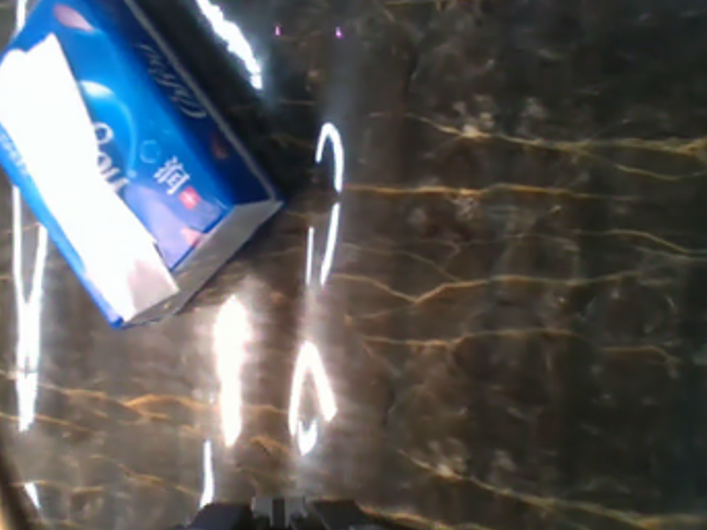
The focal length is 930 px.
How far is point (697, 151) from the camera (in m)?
0.343
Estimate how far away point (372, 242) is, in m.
0.410
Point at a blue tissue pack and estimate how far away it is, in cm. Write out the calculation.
Position in the image: (176, 166)
Opposite edges: (23, 29), (209, 277)
Size in pixels = sqrt((209 - 23)**2 + (277 - 29)**2) = 310 px
True size ~ 14.4 cm
Depth = focal length * true size / size in pixels = 930 * 14.4 / 310 = 43.2 cm
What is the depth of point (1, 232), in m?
0.519
